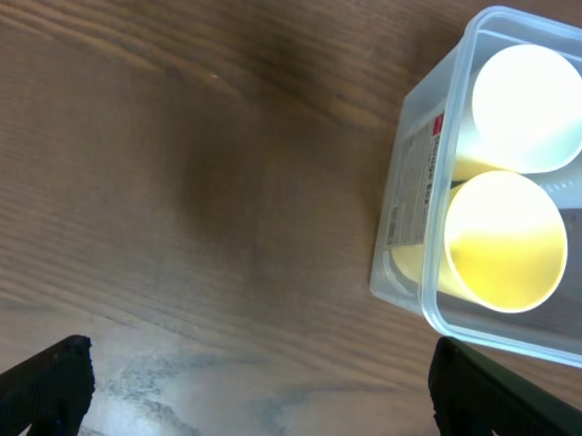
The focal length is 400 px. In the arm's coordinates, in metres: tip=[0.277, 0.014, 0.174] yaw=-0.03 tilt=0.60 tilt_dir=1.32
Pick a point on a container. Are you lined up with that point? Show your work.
Container: at (577, 332)
Going straight down, the gripper lands at: (215, 297)
Error right in the image ≈ 0.288 m
Error up in the image ≈ -0.027 m
Image right, in the arm's axes = (cos(yaw), sin(yaw)) = (cos(-0.03), sin(-0.03)) = (1.000, -0.030)
Image up, in the arm's axes = (-sin(yaw), cos(yaw)) = (0.030, 1.000)
Move = error right × image right + error up × image up = 0.288 × (1.000, -0.030) + (-0.027) × (0.030, 1.000) = (0.287, -0.036) m
Goal = tip + move = (0.277, 0.014) + (0.287, -0.036) = (0.564, -0.022) m
Length of the move = √(0.287² + (-0.036)²) = 0.289 m
Lined up (within 0.02 m)? 0.289 ≥ 0.02, so no
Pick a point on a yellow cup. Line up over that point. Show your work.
Yellow cup: at (502, 265)
Going straight down, the gripper lands at: (215, 297)
Error right in the image ≈ 0.173 m
Error up in the image ≈ 0.024 m
Image right, in the arm's axes = (cos(yaw), sin(yaw)) = (cos(-0.03), sin(-0.03)) = (1.000, -0.030)
Image up, in the arm's axes = (-sin(yaw), cos(yaw)) = (0.030, 1.000)
Move = error right × image right + error up × image up = 0.173 × (1.000, -0.030) + 0.024 × (0.030, 1.000) = (0.174, 0.019) m
Goal = tip + move = (0.277, 0.014) + (0.174, 0.019) = (0.451, 0.033) m
Length of the move = √(0.174² + 0.019²) = 0.175 m
Lined up before the move (within 0.02 m)? 0.175 ≥ 0.02, so no
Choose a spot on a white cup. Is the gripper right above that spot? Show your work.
White cup: at (526, 116)
Going straight down, the gripper lands at: (215, 297)
Error right in the image ≈ 0.173 m
Error up in the image ≈ 0.110 m
Image right, in the arm's axes = (cos(yaw), sin(yaw)) = (cos(-0.03), sin(-0.03)) = (1.000, -0.030)
Image up, in the arm's axes = (-sin(yaw), cos(yaw)) = (0.030, 1.000)
Move = error right × image right + error up × image up = 0.173 × (1.000, -0.030) + 0.110 × (0.030, 1.000) = (0.176, 0.105) m
Goal = tip + move = (0.277, 0.014) + (0.176, 0.105) = (0.453, 0.119) m
Length of the move = √(0.176² + 0.105²) = 0.205 m
Lined up (within 0.02 m)? 0.205 ≥ 0.02, so no
